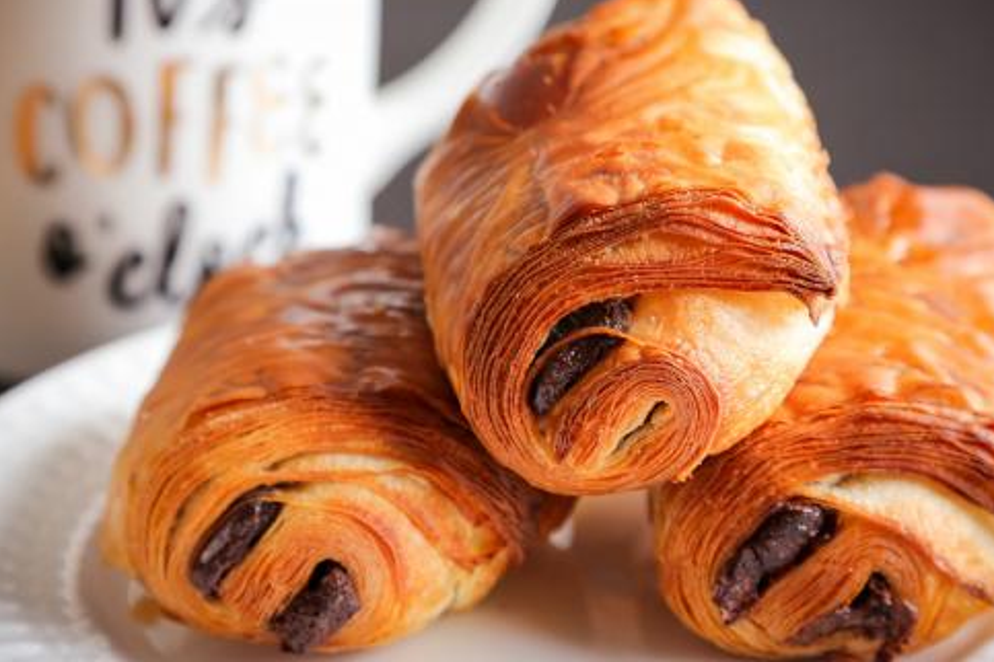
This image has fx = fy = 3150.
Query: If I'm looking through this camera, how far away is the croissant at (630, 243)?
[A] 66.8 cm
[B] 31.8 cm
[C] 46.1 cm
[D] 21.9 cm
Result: C
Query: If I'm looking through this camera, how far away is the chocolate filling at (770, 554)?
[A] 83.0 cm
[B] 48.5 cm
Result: B
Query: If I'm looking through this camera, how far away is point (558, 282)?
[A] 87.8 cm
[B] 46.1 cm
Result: B
